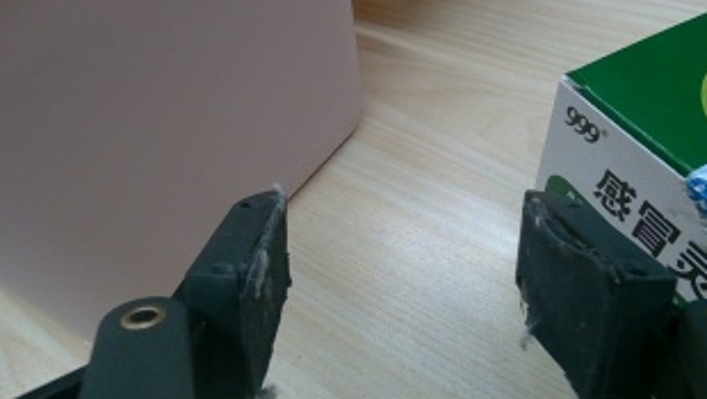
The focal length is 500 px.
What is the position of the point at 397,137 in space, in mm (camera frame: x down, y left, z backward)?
(-28, -20, -221)

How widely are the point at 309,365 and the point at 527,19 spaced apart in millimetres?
212

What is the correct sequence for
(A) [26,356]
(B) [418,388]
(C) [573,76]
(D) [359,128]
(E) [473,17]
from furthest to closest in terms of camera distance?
(E) [473,17] > (D) [359,128] > (A) [26,356] > (B) [418,388] > (C) [573,76]

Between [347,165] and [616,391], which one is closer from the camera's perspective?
[616,391]

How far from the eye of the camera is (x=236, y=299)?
0.070 meters

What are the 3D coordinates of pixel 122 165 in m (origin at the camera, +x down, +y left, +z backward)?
(-0.009, 0.061, -0.130)

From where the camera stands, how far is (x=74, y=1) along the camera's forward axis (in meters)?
0.103

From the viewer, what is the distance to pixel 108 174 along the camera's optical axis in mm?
128

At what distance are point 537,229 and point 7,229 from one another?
4.51 inches

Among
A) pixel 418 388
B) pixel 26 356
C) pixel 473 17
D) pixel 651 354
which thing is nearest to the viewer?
pixel 651 354

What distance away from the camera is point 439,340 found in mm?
162

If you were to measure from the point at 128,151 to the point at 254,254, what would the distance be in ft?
0.236

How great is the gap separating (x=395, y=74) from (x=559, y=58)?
8.1 centimetres

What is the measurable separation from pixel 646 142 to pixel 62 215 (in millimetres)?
138

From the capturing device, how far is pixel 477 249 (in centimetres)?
18.2

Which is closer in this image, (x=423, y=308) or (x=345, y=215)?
(x=423, y=308)

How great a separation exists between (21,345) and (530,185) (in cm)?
20.1

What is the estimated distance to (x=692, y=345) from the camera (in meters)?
0.063

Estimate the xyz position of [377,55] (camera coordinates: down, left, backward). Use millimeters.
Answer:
(-76, -13, -260)

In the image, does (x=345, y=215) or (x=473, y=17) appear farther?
(x=473, y=17)

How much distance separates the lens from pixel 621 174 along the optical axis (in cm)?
11.7

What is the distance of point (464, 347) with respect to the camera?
0.160m

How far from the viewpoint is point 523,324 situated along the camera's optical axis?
162mm
